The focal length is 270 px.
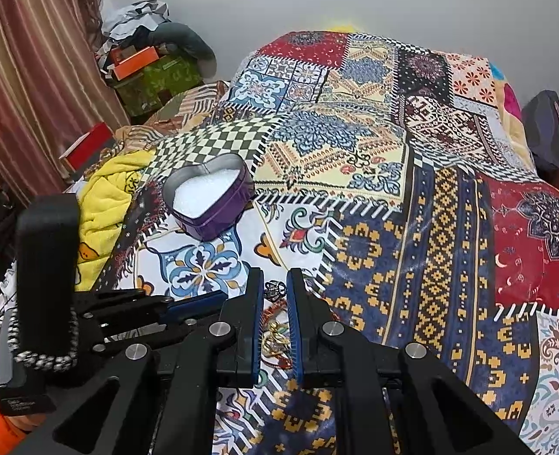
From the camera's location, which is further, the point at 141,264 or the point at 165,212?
the point at 165,212

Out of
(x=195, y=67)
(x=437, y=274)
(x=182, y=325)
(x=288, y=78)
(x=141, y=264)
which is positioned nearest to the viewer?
(x=182, y=325)

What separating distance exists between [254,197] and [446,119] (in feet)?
1.445

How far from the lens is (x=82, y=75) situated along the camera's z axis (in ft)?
3.992

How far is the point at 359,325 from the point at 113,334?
18.1cm

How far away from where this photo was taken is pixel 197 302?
7.30 inches

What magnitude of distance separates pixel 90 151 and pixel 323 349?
134.3 centimetres

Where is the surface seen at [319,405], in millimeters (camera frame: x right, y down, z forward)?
(29, 125, 157)

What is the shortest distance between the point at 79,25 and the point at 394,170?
2.169 metres

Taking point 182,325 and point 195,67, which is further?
point 195,67

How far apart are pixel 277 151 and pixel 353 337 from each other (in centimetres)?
26.4

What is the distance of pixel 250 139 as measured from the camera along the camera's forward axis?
1.091ft

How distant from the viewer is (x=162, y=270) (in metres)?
0.245

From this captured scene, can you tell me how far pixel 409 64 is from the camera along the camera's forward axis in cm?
51.3

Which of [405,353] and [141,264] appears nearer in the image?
[405,353]

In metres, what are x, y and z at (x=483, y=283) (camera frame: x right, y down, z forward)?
(0.164, 0.048, 0.167)

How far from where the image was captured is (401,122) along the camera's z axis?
456mm

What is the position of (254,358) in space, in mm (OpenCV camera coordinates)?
(-7, 39, 72)

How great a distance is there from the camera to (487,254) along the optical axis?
181 millimetres

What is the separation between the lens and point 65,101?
1203mm

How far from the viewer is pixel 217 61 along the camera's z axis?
1.528m

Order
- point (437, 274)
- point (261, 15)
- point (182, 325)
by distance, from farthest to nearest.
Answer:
point (261, 15), point (437, 274), point (182, 325)

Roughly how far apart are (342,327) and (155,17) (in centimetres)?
183.8
